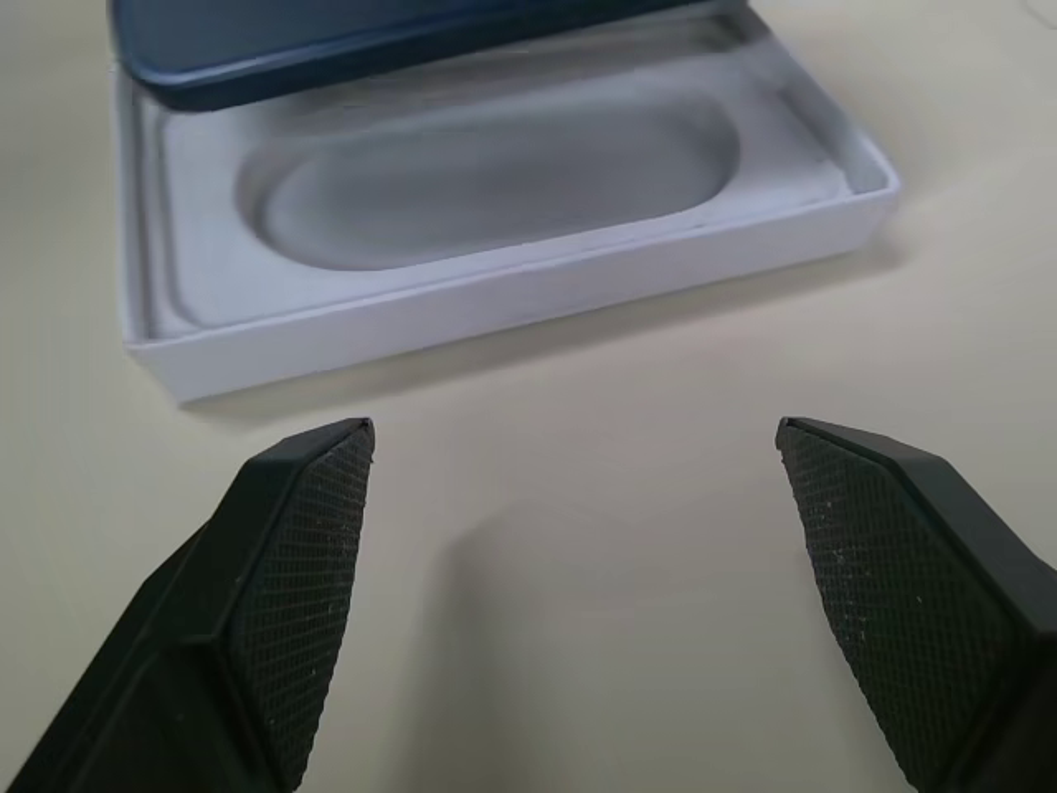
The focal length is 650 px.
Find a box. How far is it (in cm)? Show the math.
Location: (494, 316)
Opposite edges: (122, 242), (877, 151)
Size in pixels = sqrt((877 - 122)**2 + (242 - 151)**2) = 760 px
Real size ~ 19.0 cm
Distance = focal length * real size / size in pixels = 650 * 19.0 / 760 = 16.2 cm
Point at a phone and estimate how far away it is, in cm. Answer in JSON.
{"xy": [380, 43], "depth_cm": 11.8}
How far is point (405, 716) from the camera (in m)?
0.109
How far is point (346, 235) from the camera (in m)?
0.170
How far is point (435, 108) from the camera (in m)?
0.196
